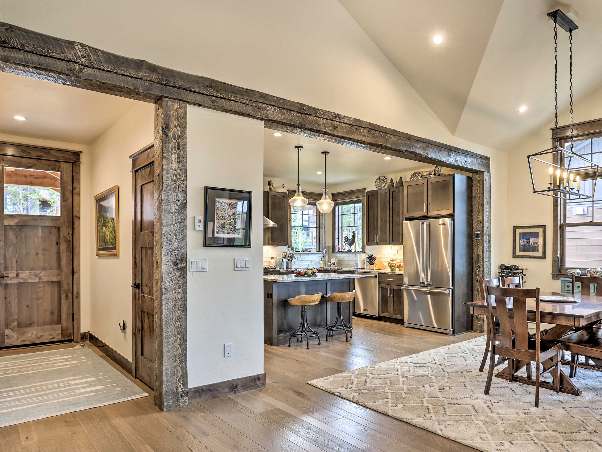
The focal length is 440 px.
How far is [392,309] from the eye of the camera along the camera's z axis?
310 inches

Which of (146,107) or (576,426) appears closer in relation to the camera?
(576,426)

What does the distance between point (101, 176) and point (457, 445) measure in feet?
17.2

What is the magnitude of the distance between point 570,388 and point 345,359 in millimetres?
2359

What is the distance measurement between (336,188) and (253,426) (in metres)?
7.37

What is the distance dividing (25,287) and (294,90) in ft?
15.1

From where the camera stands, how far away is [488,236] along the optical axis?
677 centimetres

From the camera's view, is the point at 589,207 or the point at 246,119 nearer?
the point at 246,119

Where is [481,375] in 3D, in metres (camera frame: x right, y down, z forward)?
(1.86, 1.53, 4.31)

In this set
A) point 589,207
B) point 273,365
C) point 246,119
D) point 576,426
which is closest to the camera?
point 576,426

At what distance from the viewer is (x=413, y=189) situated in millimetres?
7316

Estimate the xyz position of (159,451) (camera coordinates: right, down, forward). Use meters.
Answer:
(-0.90, 1.45, 2.79)

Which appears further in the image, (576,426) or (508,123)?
(508,123)

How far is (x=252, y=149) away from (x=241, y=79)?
61cm

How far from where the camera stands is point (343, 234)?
9.67m

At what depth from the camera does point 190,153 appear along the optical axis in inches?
149

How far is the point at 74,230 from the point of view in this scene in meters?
6.49

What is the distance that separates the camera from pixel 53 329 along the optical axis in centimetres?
633

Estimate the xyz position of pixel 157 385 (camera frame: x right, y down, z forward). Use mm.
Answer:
(-1160, 1306, 3596)

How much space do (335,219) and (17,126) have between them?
19.9 feet

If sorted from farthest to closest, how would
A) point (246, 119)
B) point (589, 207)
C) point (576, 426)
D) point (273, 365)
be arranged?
point (589, 207) → point (273, 365) → point (246, 119) → point (576, 426)

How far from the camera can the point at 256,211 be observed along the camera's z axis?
413cm

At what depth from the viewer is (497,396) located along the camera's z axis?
3665 millimetres
